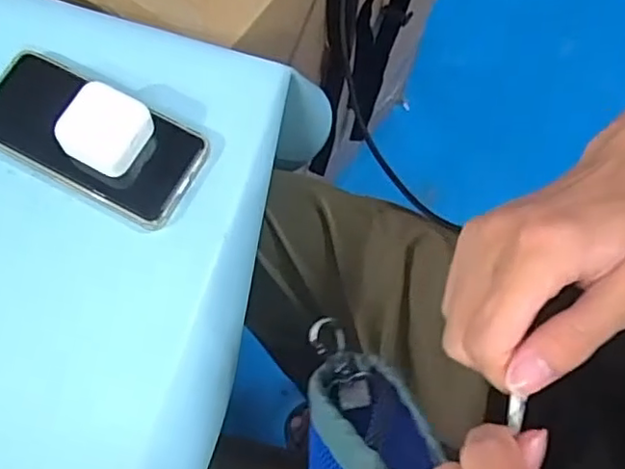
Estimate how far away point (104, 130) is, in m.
0.411
